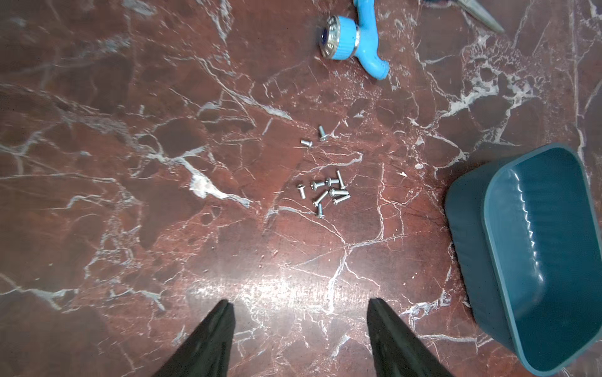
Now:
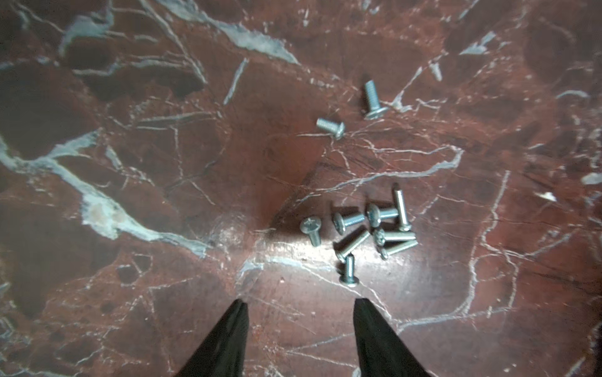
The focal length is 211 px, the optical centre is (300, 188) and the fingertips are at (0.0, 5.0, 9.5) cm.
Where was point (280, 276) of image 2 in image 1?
[286, 218]
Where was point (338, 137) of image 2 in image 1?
[309, 148]
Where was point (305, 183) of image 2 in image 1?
[296, 168]
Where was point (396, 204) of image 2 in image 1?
[338, 178]
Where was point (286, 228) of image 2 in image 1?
[288, 191]
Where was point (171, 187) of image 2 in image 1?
[235, 171]
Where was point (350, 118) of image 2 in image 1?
[314, 141]
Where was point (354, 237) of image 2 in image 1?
[321, 194]
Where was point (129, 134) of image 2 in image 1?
[220, 147]
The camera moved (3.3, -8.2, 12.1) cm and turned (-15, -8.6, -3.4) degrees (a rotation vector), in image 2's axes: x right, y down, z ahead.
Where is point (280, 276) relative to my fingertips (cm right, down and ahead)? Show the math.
In image 1: (286, 218)
Lens distortion: small
With the camera's turn undone = (286, 218) rotated by (15, 8.6, 3.4) degrees = (318, 162)
Parallax in y = 162 - 276 = -114 px
Pixels from centre = 162 - 188 = -26 px
Depth = (focal length · move down - pixels from centre · move ahead) / parallax = (211 · (-8.2) - (-26) · 12.1) / (-114) = (-1730.2 - (-314.6)) / (-114) = -1415.6 / (-114) = 12.4 cm
Right of the camera ≈ -1.2 cm
Down from the camera ≈ 4.9 cm
Offset = (right, down, depth) - fingertips = (-1.2, 4.9, 12.4) - (0.0, 5.0, 9.5) = (-1.2, -0.1, 2.9) cm
Between the fingers? no
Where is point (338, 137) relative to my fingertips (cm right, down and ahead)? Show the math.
In image 1: (309, 148)
Lens distortion: small, but non-square pixels can throw off triangulation
Depth by eye ≈ 10.2 cm
Right of the camera ≈ 1.8 cm
Down from the camera ≈ -2.3 cm
Offset = (right, down, depth) - fingertips = (1.8, -2.3, 10.2) - (0.0, 5.0, 9.5) = (1.8, -7.3, 0.7) cm
Between the fingers? no
